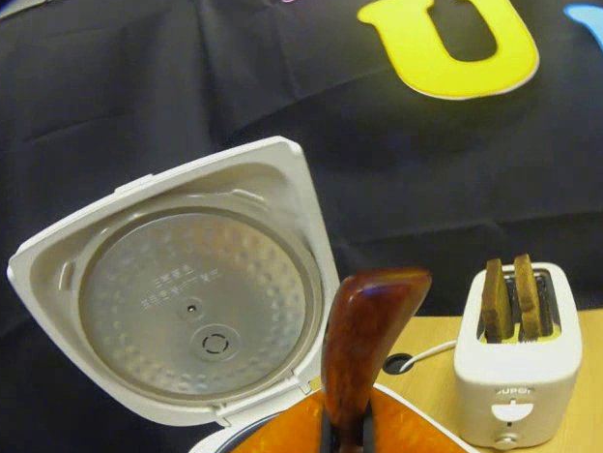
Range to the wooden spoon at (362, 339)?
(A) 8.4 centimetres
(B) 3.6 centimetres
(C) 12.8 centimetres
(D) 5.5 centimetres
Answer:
(A) 8.4 centimetres
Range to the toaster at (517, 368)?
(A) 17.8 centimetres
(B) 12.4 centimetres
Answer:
(A) 17.8 centimetres
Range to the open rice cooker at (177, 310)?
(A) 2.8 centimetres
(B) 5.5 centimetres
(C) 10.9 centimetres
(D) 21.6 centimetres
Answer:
(D) 21.6 centimetres
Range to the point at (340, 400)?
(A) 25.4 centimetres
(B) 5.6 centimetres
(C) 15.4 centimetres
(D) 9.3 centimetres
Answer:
(D) 9.3 centimetres
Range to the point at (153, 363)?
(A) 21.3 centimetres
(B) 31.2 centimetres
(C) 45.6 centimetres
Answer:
(A) 21.3 centimetres
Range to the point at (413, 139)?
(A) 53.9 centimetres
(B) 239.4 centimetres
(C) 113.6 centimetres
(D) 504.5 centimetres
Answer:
(A) 53.9 centimetres
